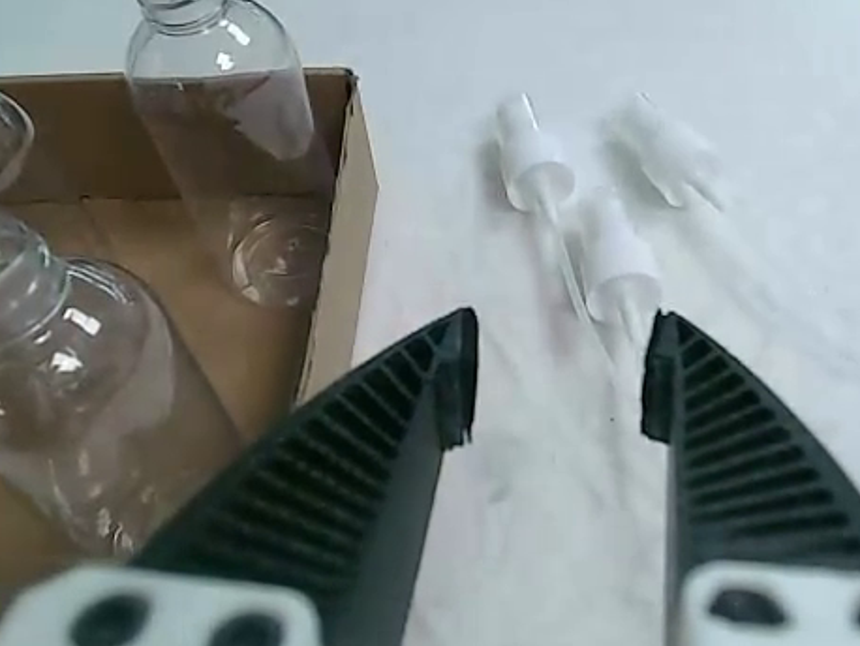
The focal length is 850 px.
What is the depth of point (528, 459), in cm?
23.1
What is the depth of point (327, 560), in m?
0.086
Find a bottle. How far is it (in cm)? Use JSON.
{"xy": [215, 74], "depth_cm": 20.3}
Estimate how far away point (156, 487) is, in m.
0.186
